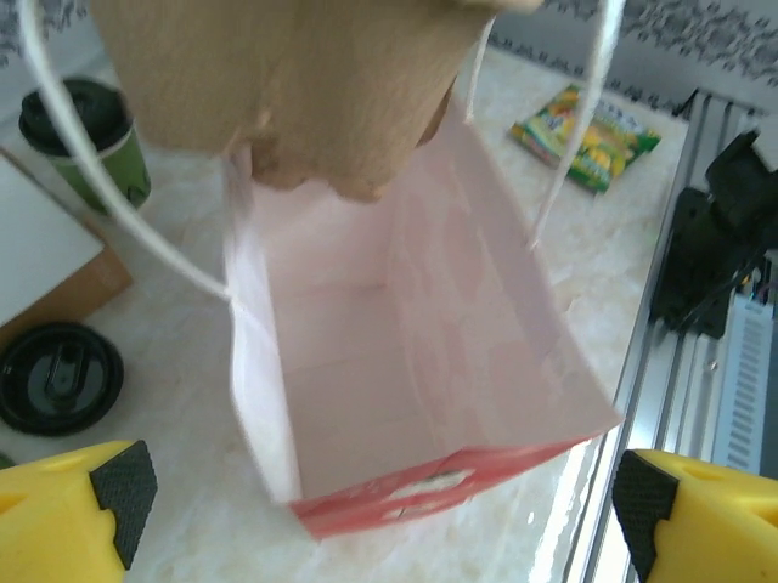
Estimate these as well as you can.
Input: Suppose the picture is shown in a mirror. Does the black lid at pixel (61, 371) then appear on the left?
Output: No.
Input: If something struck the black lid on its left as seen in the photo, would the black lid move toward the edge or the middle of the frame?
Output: The middle.
